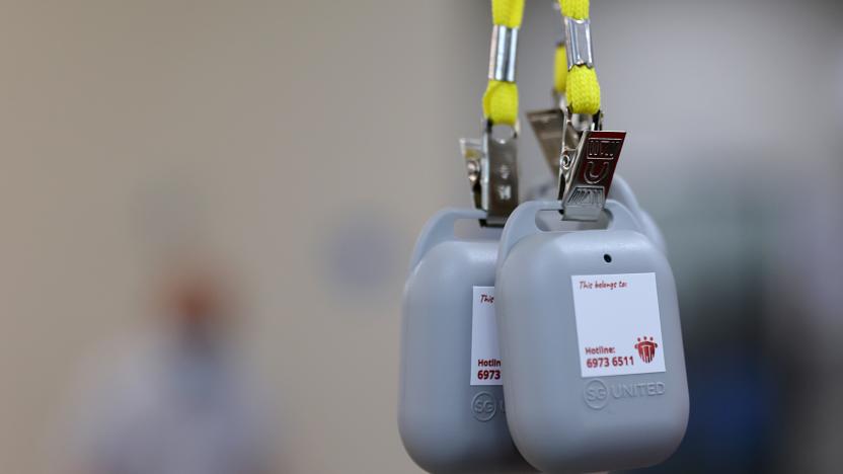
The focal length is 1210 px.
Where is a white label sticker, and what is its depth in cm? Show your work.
Position in the image: (618, 324)
Opposite edges: (606, 274), (629, 374)
Apparent size = sqrt((629 - 606)^2 + (374 - 274)^2) = 103 px
Actual size ≈ 2.2 cm
Distance = focal length * actual size / apparent size = 1210 * 2.2 / 103 = 25.8 cm
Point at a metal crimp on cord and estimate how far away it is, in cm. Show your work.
Position in the image: (503, 54)
Opposite edges: (501, 80), (505, 26)
Apparent size = sqrt((505 - 501)^2 + (80 - 26)^2) = 54 px
Actual size ≈ 1.4 cm
Distance = focal length * actual size / apparent size = 1210 * 1.4 / 54 = 31.4 cm
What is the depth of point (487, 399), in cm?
27.7
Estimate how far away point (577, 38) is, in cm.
27.9
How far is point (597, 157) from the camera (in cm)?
27.0
